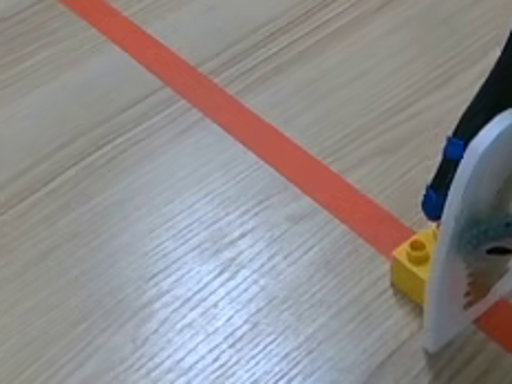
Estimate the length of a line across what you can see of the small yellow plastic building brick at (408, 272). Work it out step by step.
Physical size ≈ 2.6 cm
Edges: (404, 295), (417, 232)
Apparent size = √((417 − 404)² + (295 − 232)²) = 64 px
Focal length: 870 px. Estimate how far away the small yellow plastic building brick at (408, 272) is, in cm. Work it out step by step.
Depth = focal length × physical size / apparent size = 870 × 2.6 / 64 = 35.3 cm
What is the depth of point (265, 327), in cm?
35.2
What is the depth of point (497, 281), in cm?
33.0
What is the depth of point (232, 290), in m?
0.364
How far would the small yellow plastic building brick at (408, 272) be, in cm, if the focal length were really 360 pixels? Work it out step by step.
Depth = focal length × physical size / apparent size = 360 × 2.6 / 64 = 14.6 cm
